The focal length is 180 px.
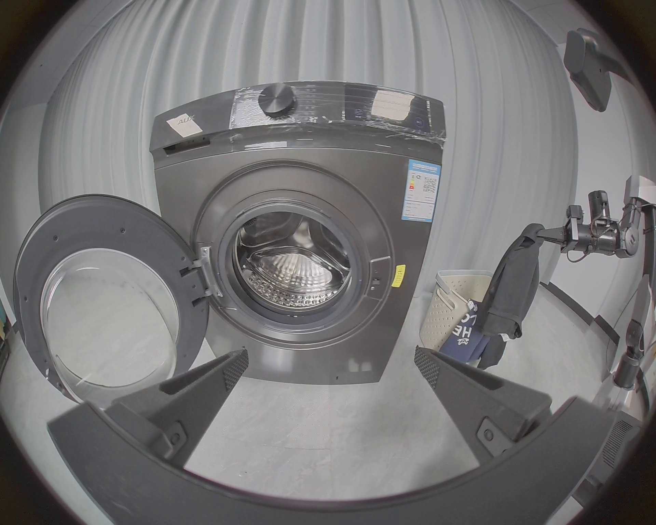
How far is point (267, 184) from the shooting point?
0.30 metres

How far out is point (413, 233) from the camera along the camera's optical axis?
1.084ft

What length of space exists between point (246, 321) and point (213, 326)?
4.69 inches

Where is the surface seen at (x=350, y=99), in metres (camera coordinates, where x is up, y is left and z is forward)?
(0.269, -0.038, 0.226)

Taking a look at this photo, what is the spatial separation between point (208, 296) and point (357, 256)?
0.36m

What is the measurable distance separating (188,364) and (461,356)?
0.85 m

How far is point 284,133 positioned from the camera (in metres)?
0.25

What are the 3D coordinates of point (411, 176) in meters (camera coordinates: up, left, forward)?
(0.155, -0.152, 0.283)

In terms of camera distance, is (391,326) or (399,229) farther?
(391,326)

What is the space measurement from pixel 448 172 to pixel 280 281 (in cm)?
97.1

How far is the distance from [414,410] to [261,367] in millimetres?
572

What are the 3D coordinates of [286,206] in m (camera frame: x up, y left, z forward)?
(0.103, 0.076, 0.313)

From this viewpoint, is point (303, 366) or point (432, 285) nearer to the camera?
point (303, 366)

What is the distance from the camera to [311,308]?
50.1 cm

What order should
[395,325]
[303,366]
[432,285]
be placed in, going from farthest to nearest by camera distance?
[432,285] > [303,366] > [395,325]

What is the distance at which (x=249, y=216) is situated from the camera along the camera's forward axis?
0.32 m

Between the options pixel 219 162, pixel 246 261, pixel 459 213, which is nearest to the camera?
pixel 219 162

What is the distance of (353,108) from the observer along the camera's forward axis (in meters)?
0.23

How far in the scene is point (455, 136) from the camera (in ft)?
2.15

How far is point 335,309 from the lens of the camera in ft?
1.41

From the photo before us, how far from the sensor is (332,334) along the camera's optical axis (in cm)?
45.9

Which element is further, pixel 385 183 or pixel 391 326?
pixel 391 326

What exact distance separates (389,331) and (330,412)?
14.41 inches
